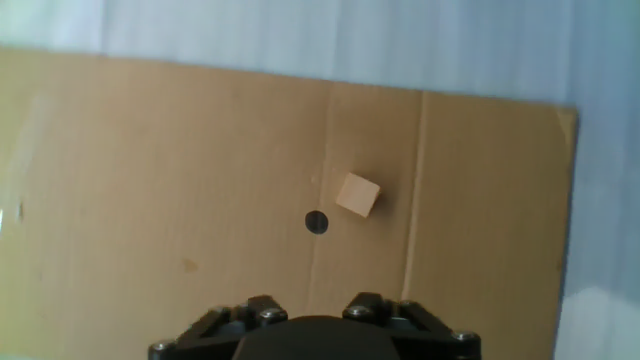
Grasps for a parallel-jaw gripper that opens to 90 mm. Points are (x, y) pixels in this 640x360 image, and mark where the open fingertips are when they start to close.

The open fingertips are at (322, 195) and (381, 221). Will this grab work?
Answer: Yes

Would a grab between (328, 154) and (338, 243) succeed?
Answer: No

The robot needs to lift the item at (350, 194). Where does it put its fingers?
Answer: [[335, 183], [381, 207]]

